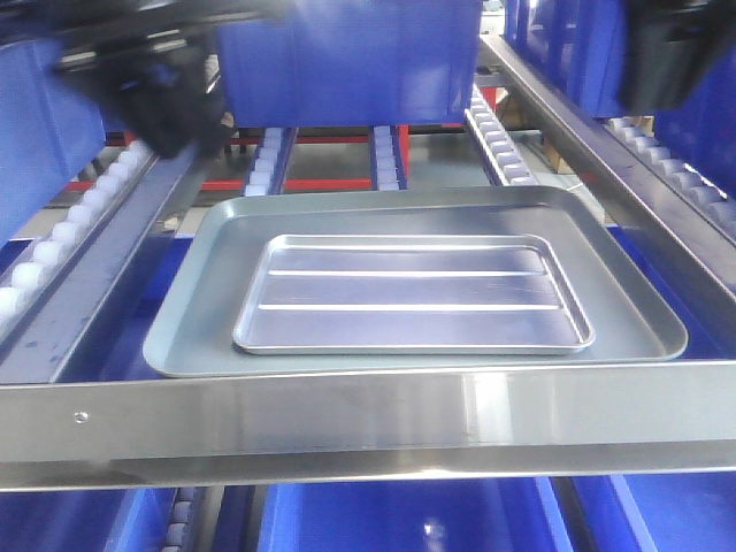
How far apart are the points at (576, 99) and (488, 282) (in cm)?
45.0
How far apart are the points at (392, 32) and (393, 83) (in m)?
0.062
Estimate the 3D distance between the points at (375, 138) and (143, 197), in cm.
33.6
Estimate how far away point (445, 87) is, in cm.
74.0
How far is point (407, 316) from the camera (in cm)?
40.6
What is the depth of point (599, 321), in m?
0.405
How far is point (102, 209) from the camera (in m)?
0.611
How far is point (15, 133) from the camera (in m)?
0.534
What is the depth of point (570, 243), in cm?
50.0
